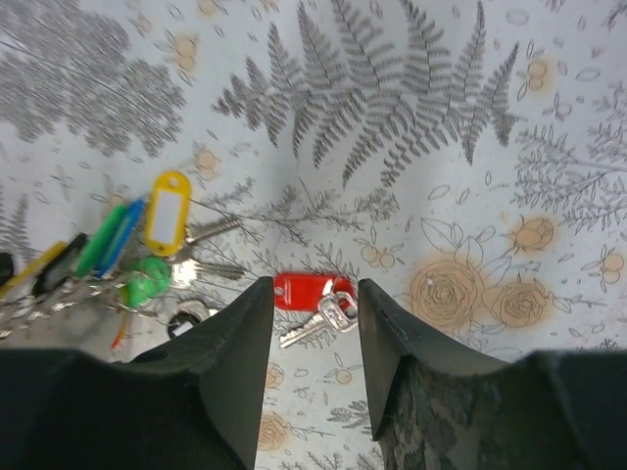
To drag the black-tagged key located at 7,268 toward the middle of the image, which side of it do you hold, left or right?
right
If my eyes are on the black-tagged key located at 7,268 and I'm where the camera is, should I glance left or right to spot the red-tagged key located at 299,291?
right
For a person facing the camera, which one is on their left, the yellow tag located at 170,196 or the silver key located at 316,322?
the silver key
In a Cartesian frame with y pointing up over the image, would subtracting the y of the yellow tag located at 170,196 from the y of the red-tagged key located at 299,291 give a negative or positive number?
negative
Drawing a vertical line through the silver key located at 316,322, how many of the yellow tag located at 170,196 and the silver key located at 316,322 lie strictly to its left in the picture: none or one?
one
